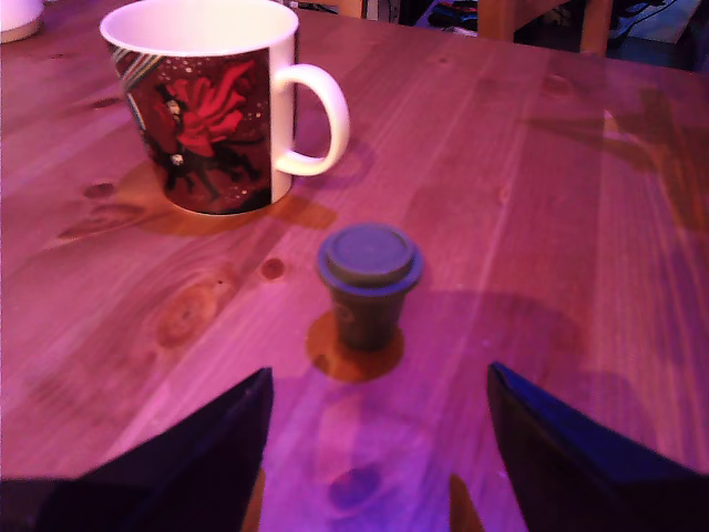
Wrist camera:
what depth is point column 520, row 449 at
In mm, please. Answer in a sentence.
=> Point column 520, row 449 appears at a camera distance of 108 millimeters.
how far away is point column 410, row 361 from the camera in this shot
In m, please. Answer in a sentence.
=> The camera is separated from point column 410, row 361 by 0.19 meters.
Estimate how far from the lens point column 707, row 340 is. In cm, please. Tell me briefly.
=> The depth of point column 707, row 340 is 20 centimeters.
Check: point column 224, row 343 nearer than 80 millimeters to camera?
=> no
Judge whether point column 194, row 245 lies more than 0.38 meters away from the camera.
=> no
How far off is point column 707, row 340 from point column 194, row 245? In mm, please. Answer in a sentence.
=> The segment joining point column 194, row 245 and point column 707, row 340 has a length of 220 millimeters.
